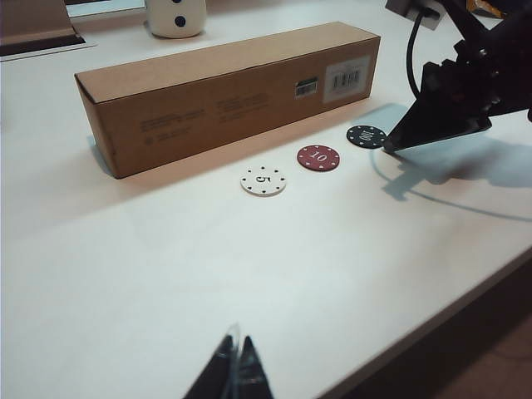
The camera depth at the black chip seen at (x=364, y=136) is 371 mm.
The camera depth at the rectangular box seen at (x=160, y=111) is 299 mm.
The left/right gap between the gripper fingers and the black chip seen at (x=364, y=136) measures 96 mm to the right.
From the hand's current position, the rectangular box is to the left.
